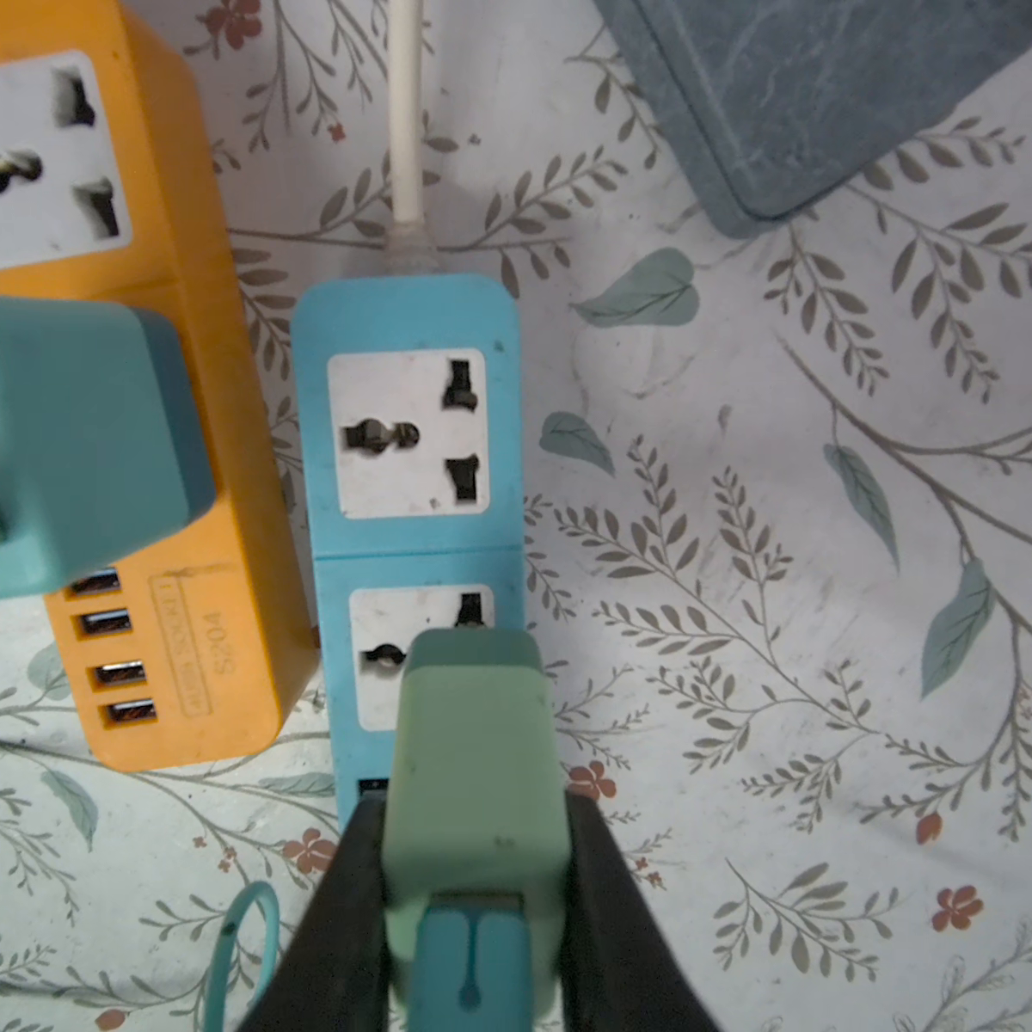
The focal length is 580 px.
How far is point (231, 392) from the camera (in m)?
0.137
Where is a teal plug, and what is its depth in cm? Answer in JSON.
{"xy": [21, 406], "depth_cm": 8.0}
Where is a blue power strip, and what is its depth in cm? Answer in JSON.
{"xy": [405, 346], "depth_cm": 12.4}
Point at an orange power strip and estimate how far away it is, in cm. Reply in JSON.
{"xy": [187, 647], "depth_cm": 13.8}
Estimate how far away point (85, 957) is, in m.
0.193
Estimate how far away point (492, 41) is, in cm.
13.9
